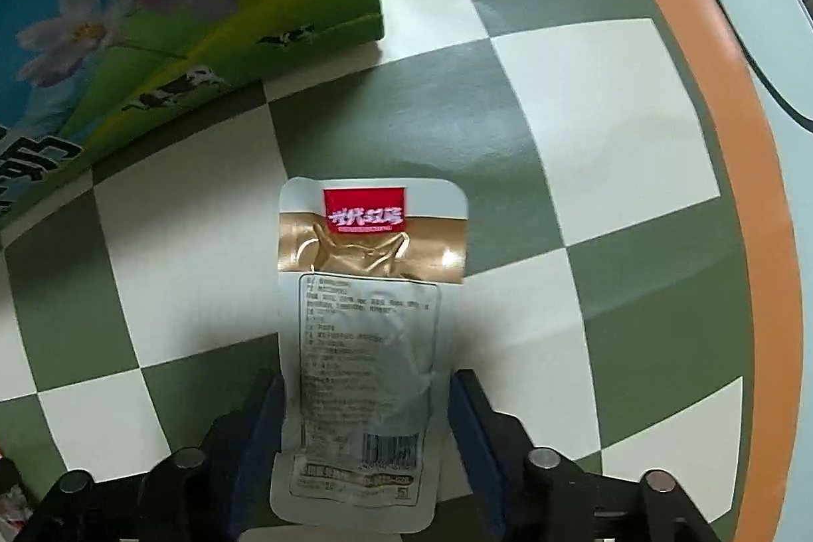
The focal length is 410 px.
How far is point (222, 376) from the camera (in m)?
0.122
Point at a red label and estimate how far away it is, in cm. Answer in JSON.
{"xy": [355, 210], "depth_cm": 11.5}
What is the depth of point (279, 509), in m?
0.121
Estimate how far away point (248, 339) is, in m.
0.120
